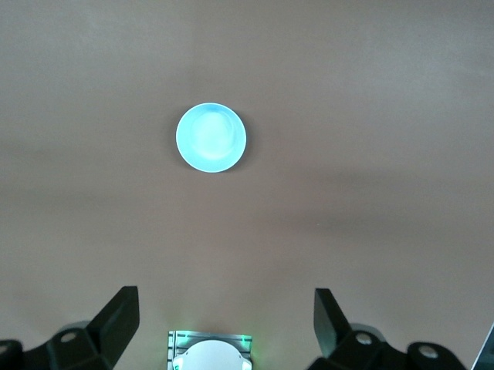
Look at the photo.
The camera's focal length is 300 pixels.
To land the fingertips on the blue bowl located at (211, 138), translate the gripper 54 mm to the left, 102 mm up and 405 mm forward.
